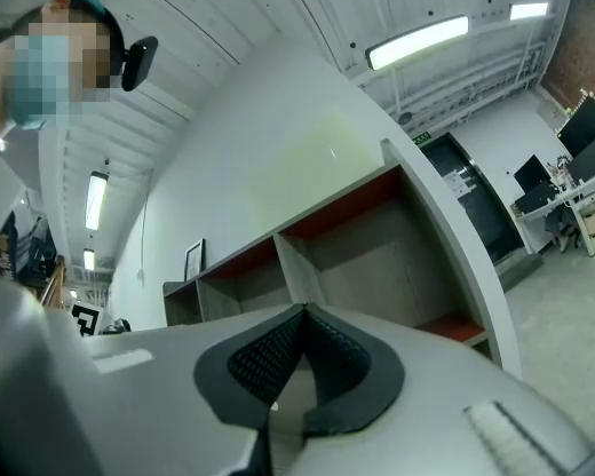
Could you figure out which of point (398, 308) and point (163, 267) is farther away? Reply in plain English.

In terms of distance to the camera, between point (398, 308) and point (163, 267) the larger belongs to point (163, 267).

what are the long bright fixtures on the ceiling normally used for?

They're used to light up the room.

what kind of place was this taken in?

indoors, an office or lab-type workspace

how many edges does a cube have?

12 edges

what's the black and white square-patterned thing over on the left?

It looks like a printed fiducial marker, the kind used for visual tracking.

